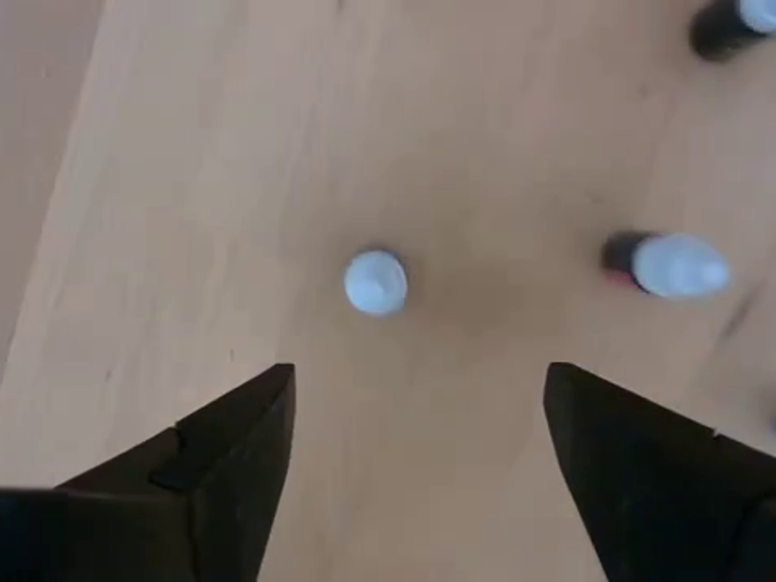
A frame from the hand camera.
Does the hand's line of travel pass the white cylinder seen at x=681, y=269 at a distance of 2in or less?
no
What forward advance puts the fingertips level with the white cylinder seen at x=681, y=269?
around 39mm
